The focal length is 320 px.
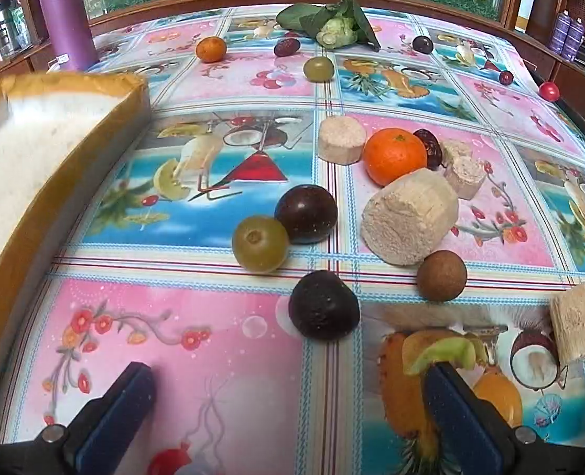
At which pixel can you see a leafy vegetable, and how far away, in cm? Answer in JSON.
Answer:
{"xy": [336, 23], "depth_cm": 30.5}

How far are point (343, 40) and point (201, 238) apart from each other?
0.983 ft

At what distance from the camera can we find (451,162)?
17.0 centimetres

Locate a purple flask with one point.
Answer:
[66,8]

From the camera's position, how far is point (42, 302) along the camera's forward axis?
123 mm

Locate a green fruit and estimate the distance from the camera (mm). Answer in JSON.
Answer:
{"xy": [260, 245], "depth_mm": 120}

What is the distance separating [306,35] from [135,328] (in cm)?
40.2

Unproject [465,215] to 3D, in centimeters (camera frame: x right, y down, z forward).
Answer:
(9.6, -1.4, 16.1)

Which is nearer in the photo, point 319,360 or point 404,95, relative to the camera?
point 319,360

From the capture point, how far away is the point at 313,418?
0.322 ft

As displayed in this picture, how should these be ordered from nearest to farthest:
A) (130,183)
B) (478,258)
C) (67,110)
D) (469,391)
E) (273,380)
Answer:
(469,391)
(273,380)
(478,258)
(130,183)
(67,110)

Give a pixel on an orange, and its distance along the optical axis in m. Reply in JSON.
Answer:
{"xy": [394, 157], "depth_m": 0.155}

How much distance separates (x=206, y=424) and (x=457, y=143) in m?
0.205

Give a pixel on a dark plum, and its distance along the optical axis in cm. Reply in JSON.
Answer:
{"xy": [324, 299], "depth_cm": 10.8}

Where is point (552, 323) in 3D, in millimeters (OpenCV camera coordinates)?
(123, 36, 111)

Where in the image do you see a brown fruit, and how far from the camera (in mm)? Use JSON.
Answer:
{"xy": [442, 275], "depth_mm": 115}

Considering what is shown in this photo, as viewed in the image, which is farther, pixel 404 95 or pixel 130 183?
pixel 404 95

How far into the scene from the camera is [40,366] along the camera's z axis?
103mm

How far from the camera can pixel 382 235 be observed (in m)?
0.134

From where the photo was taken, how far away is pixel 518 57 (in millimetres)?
369

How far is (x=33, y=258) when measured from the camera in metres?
0.112

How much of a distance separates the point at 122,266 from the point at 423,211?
13.5cm

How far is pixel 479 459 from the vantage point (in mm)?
57
